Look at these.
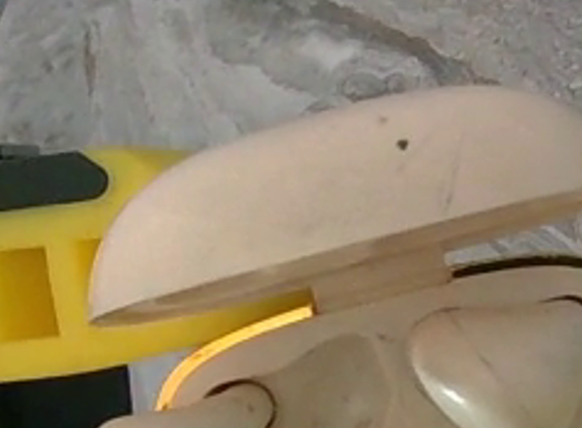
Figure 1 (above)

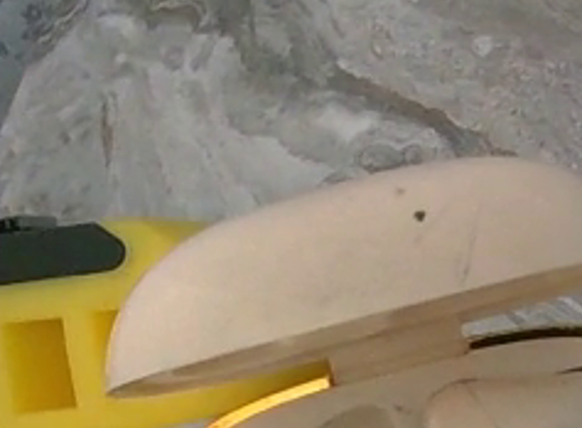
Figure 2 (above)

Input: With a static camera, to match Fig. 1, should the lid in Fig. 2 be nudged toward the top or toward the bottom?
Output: toward the top
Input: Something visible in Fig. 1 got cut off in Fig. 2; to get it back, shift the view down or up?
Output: down
